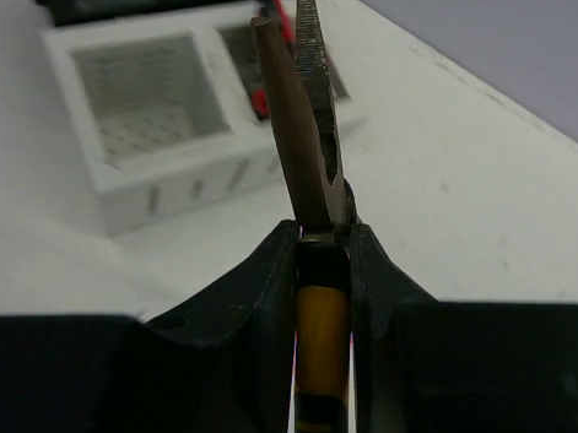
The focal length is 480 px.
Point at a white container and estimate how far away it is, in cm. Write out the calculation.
Pixel: (158, 162)
Edge pixels: (77, 133), (240, 82)
Apparent span = sqrt((240 - 77)^2 + (133 - 82)^2) = 171 px
Actual span: about 10.3 cm
Depth = focal length * actual span / apparent span = 480 * 10.3 / 171 = 28.9 cm
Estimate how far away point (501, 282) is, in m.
0.510
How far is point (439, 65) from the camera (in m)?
0.571
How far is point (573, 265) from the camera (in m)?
0.557
